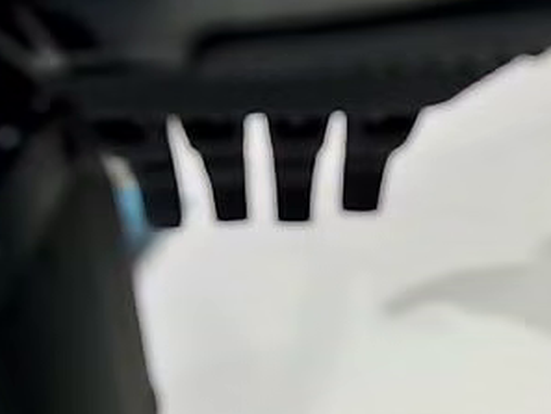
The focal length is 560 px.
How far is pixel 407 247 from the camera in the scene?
1.034 feet

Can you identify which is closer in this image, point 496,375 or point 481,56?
point 481,56

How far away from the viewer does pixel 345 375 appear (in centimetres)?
29.6

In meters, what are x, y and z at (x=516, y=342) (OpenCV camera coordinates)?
(0.112, 0.063, 0.257)

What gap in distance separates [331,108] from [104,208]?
34mm

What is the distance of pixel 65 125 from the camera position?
0.071 meters

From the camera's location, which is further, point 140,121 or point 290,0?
point 140,121

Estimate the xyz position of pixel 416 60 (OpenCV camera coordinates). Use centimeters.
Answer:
(1.6, -1.7, 6.5)

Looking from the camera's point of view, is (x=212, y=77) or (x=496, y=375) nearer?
(x=212, y=77)

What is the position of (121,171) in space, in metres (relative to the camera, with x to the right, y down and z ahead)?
(-0.025, -0.006, 0.091)

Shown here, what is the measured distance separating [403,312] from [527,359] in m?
0.066

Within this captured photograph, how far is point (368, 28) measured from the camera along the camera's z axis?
0.060 m

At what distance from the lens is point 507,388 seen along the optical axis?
0.820ft

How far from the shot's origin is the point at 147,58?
0.063 m

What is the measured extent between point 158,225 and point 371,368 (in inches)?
7.85

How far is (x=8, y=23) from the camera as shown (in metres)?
0.058

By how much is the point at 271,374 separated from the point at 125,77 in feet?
0.919

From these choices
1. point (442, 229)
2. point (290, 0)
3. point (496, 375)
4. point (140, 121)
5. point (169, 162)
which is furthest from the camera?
point (442, 229)

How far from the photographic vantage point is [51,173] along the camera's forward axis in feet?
0.223

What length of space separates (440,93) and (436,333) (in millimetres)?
230

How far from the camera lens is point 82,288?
74 mm

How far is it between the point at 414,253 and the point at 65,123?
0.869 ft

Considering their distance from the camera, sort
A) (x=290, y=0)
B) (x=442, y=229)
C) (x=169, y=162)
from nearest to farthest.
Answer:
1. (x=290, y=0)
2. (x=169, y=162)
3. (x=442, y=229)
